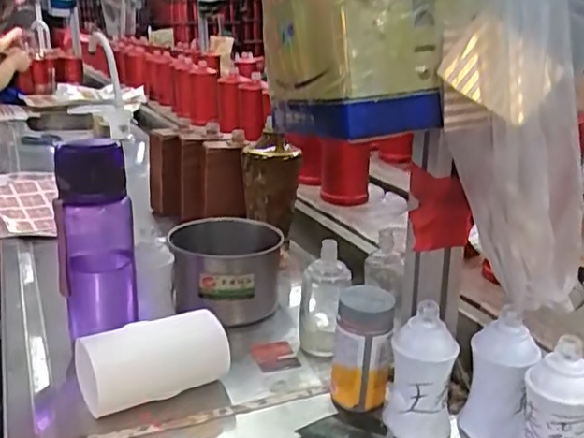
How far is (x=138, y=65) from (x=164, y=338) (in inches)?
80.27

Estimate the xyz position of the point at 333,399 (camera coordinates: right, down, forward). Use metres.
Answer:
(0.039, 0.170, 0.577)

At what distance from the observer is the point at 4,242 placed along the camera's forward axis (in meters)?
0.964

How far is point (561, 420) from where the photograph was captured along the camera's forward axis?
18.16 inches

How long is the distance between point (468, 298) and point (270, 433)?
30.5cm

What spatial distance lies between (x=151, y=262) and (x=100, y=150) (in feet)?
0.509

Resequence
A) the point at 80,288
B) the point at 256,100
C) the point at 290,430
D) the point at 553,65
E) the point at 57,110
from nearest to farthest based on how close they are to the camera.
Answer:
the point at 553,65, the point at 290,430, the point at 80,288, the point at 256,100, the point at 57,110

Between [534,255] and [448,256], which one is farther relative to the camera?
[448,256]

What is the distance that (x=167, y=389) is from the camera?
0.569 meters

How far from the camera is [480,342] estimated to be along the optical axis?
20.52 inches

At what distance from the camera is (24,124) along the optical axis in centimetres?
205.0

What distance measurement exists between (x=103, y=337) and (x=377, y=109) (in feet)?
1.063

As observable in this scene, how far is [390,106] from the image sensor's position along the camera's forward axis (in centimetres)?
44.2

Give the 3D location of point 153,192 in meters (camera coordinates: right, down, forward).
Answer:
(-0.251, -0.049, 1.114)

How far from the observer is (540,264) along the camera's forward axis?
0.440 metres

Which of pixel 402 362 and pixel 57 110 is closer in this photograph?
pixel 402 362

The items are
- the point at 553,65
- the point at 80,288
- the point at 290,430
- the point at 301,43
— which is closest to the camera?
the point at 553,65

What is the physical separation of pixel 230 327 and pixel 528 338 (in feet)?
1.137

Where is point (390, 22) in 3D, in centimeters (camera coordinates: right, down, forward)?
(6.8, -13.6, 42.3)

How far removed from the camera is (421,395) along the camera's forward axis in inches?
20.34

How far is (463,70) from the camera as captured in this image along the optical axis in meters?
0.454

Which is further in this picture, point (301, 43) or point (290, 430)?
point (290, 430)

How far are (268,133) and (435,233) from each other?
0.416 metres
